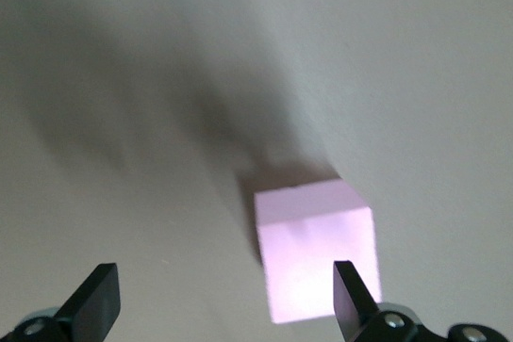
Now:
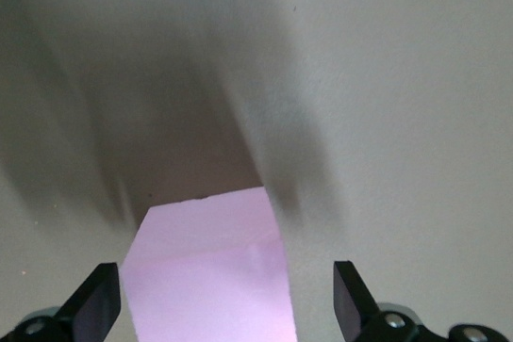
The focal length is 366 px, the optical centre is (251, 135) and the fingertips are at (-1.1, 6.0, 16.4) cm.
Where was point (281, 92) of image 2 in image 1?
[344, 108]
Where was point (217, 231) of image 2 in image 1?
[318, 206]
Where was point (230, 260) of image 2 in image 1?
[334, 223]
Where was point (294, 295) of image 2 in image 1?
[378, 248]
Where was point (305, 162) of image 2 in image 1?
[367, 158]
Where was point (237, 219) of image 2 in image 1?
[330, 199]
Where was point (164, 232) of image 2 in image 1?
[277, 206]
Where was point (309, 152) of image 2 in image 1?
[369, 150]
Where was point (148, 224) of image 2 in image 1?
[261, 202]
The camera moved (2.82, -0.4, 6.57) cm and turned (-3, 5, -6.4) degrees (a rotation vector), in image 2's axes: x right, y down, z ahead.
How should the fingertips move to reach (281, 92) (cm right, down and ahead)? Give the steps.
Match in image 1: (344, 108)
Lens distortion: small
Without the rotation = (344, 108) rotated by (3, -5, 6.4) degrees = (314, 98)
Parallax in x = 314 − 281 = 33 px
Pixels from centre = 314 − 251 = 63 px
Depth = (focal length × move right − pixels from centre × move ahead) ÷ parallax = (366 × 2.82 − 63 × 6.57) ÷ 33 = (1032.12 − 413.91) ÷ 33 = 618.21 ÷ 33 = 18.7 cm
Right of the camera = (x − centre x) × depth ÷ focal length = (281 − 251) × 18.7 ÷ 366 = 1.5 cm
Down from the camera = (y − centre y) × depth ÷ focal length = (92 − 135) × 18.7 ÷ 366 = -2.2 cm
Offset = (right, down, depth) − fingertips = (1.5, -2.2, 18.7) − (-1.1, 6.0, 16.4) = (2.6, -8.2, 2.3) cm
Between the fingers? no
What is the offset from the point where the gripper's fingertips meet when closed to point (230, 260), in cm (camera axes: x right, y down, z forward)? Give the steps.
Match in image 1: (334, 223)
Lens distortion: small
Without the rotation = (334, 223) rotated by (3, -5, 6.4) degrees = (291, 209)
Parallax in x = 291 − 230 = 61 px
Pixels from centre = 291 − 251 = 40 px
Depth = (focal length × move right − pixels from centre × move ahead) ÷ parallax = (366 × 2.82 − 40 × 6.57) ÷ 61 = (1032.12 − 262.8) ÷ 61 = 769.32 ÷ 61 = 12.6 cm
Right of the camera = (x − centre x) × depth ÷ focal length = (230 − 251) × 12.6 ÷ 366 = -0.7 cm
Down from the camera = (y − centre y) × depth ÷ focal length = (260 − 135) × 12.6 ÷ 366 = 4.3 cm
Offset = (right, down, depth) − fingertips = (-0.7, 4.3, 12.6) − (-1.1, 6.0, 16.4) = (0.4, -1.7, -3.8) cm
Between the fingers? no
